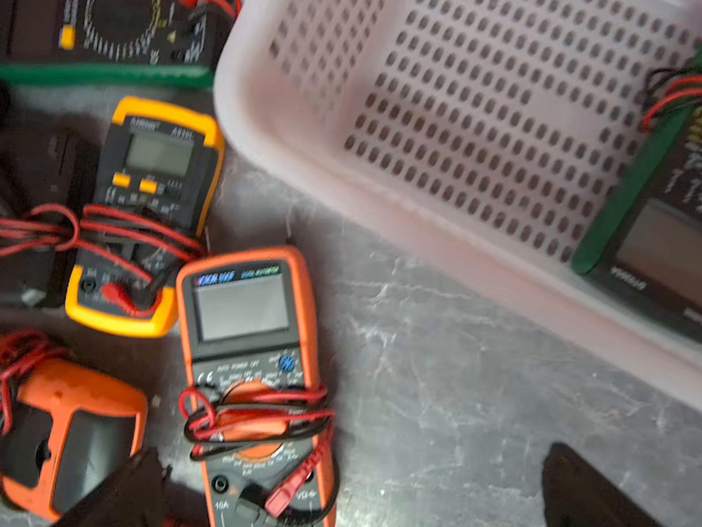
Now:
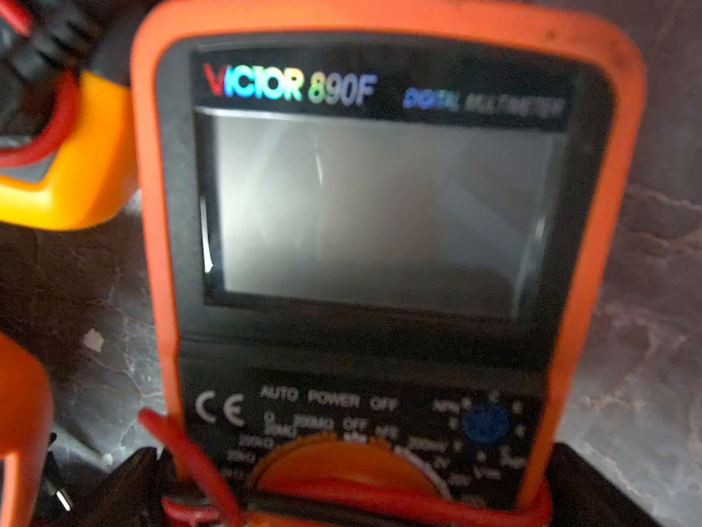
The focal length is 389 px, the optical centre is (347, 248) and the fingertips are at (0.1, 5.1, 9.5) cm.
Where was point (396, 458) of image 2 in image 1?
[263, 383]
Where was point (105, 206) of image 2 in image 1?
[167, 326]
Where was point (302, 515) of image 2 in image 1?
[236, 408]
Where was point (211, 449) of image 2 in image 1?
[204, 395]
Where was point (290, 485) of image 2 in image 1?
[231, 399]
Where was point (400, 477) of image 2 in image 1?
[265, 389]
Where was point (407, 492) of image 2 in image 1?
[268, 395]
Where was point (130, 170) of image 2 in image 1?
[175, 312]
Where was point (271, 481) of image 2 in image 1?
[224, 401]
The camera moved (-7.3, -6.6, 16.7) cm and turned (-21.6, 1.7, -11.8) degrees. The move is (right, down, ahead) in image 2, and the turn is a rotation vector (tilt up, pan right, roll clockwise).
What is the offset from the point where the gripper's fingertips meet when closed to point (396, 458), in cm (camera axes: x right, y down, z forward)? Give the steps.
Match in image 1: (263, 383)
Lens distortion: small
Without the rotation = (263, 383) rotated by (21.6, -1.7, 11.8) degrees = (245, 213)
Disparity in y = 213 − 458 = -245 px
Pixels from centre = 213 − 248 = -35 px
Depth = (focal length × move down − pixels from centre × move ahead) ÷ disparity = (389 × (-6.6) − (-35) × 16.7) ÷ (-245) = (-2567.4 − (-584.5)) ÷ (-245) = -1982.9 ÷ (-245) = 8.1 cm
Right of the camera ≈ 1.0 cm
Down from the camera ≈ 4.1 cm
Offset = (right, down, depth) − fingertips = (1.0, 4.1, 8.1) − (0.1, 5.1, 9.5) = (0.9, -1.0, -1.4) cm
Between the fingers? maybe
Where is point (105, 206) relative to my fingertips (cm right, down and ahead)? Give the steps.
Match in image 1: (167, 326)
Lens distortion: small, but non-square pixels can throw off triangulation
Depth ≈ 7.7 cm
Right of the camera = (x − centre x) × depth ÷ focal length = (105 − 347) × 7.7 ÷ 389 = -4.8 cm
Down from the camera = (y − centre y) × depth ÷ focal length = (206 − 248) × 7.7 ÷ 389 = -0.8 cm
Offset = (right, down, depth) − fingertips = (-4.8, -0.8, 7.7) − (0.1, 5.1, 9.5) = (-4.9, -5.9, -1.8) cm
Between the fingers? no
